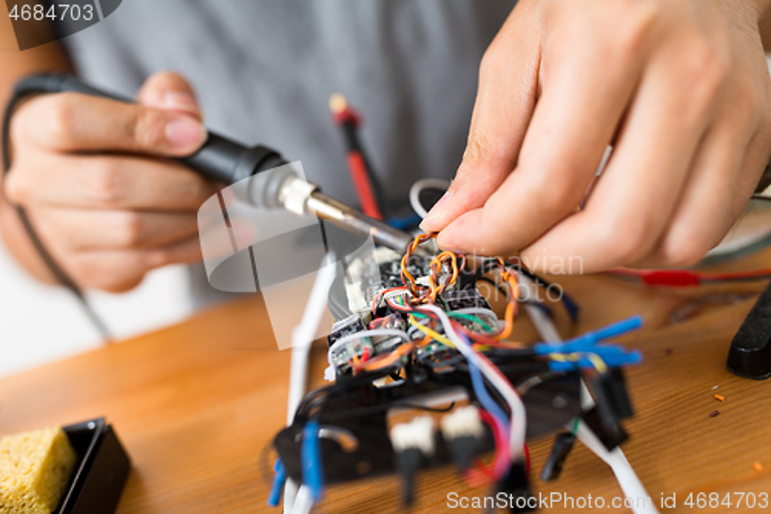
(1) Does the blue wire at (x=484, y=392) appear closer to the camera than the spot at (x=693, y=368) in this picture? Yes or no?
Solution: Yes
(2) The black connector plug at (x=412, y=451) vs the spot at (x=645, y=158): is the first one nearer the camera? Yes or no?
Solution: Yes
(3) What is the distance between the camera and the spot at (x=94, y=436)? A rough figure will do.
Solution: 22 centimetres
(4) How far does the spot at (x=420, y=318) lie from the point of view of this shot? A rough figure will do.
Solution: 18 centimetres
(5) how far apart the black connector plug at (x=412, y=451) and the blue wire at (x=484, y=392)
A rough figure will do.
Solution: 3 centimetres
